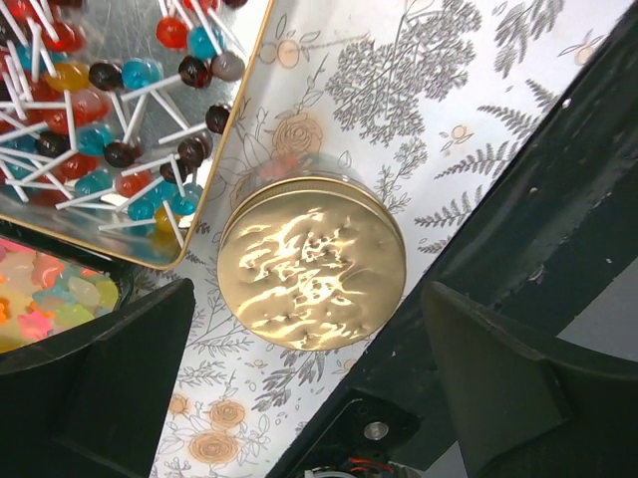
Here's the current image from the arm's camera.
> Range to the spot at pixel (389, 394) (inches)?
Roughly 12.0 inches
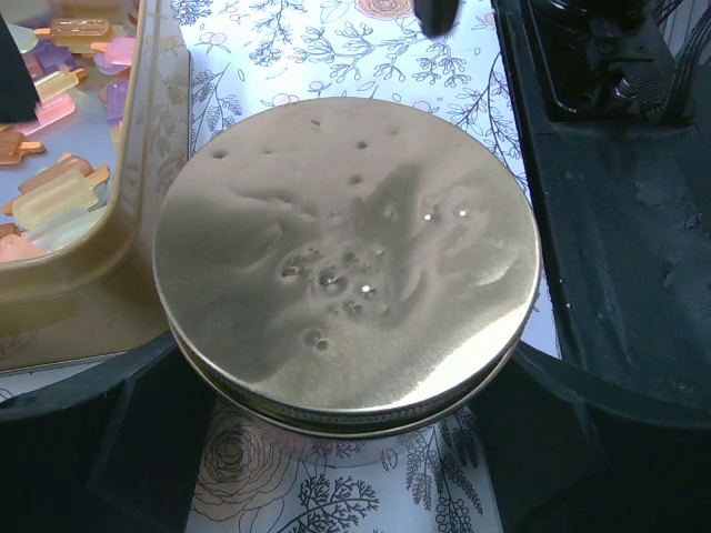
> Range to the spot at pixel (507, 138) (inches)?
Roughly 8.0 inches
